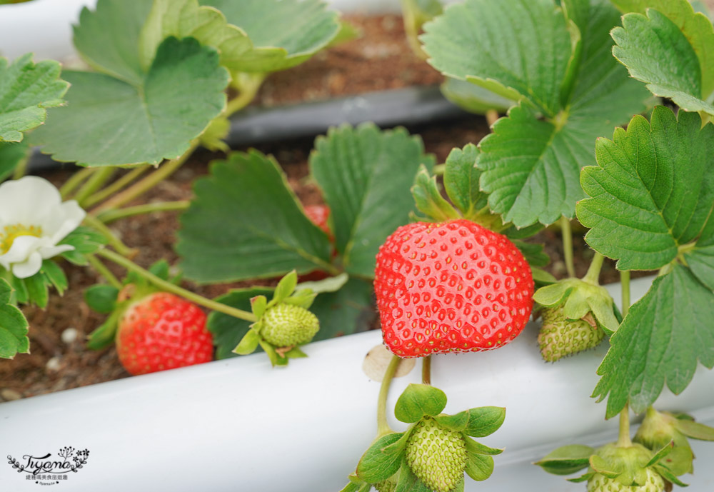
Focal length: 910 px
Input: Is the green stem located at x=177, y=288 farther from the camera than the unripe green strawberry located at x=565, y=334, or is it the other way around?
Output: The green stem.
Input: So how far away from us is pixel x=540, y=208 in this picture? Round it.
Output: Around 0.24 m.
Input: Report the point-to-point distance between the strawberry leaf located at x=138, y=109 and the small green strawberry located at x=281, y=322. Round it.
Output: Around 0.08 m.
